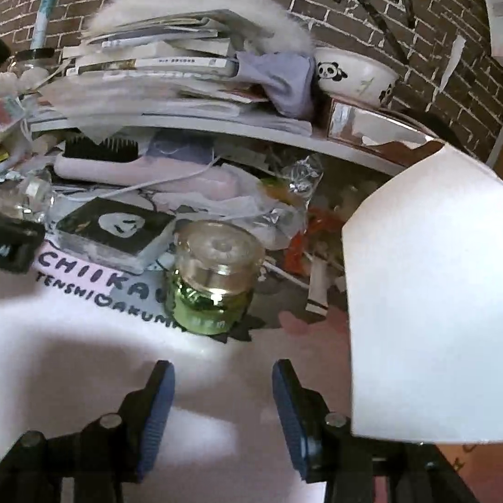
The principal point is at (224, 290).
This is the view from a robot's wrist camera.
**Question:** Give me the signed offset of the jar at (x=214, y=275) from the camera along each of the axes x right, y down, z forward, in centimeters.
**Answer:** (-0.5, -0.8, 13.0)

